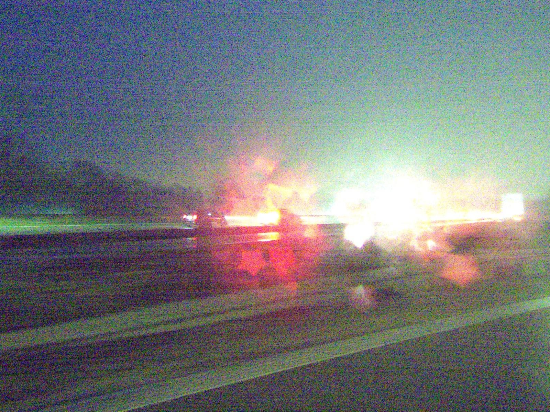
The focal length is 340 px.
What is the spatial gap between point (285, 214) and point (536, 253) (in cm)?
2226

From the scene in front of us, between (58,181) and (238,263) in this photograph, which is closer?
(238,263)

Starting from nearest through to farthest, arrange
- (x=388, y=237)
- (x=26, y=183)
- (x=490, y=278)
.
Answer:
1. (x=490, y=278)
2. (x=388, y=237)
3. (x=26, y=183)

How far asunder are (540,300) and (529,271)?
275 cm

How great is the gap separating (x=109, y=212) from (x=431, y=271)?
2853cm

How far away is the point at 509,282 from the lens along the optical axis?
6.66 meters

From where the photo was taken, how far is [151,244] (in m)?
12.8

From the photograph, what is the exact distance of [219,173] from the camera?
42.5 ft

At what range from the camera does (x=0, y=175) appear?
4905 cm

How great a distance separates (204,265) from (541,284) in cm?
745

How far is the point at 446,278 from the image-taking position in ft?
23.3

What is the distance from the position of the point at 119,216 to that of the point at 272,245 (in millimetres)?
21149

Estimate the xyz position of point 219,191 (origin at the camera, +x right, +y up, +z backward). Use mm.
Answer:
(-2106, 536, -12836)

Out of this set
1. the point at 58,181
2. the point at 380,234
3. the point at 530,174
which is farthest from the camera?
the point at 530,174

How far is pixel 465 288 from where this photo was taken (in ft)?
20.0

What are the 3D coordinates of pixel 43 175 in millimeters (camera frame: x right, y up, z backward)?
(-32495, 4126, -47993)

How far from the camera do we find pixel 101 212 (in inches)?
1113

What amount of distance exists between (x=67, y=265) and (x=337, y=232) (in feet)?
53.4

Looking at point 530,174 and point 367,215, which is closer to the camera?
point 367,215

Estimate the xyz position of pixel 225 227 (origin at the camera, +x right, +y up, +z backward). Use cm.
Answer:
(-193, -82, -1319)

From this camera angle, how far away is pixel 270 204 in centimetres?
2792

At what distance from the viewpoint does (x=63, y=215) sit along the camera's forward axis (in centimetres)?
2605

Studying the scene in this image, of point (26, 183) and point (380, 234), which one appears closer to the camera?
point (380, 234)
